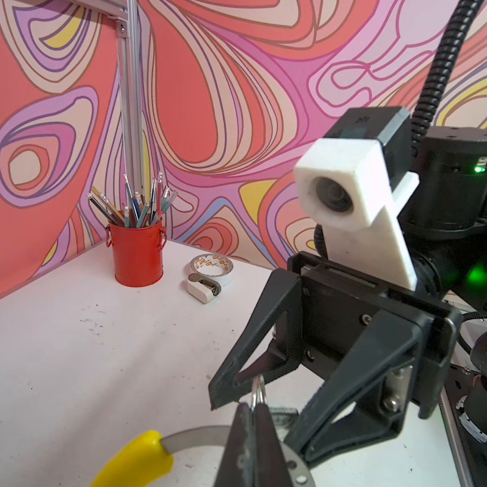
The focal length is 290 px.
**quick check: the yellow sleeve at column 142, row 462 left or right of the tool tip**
left

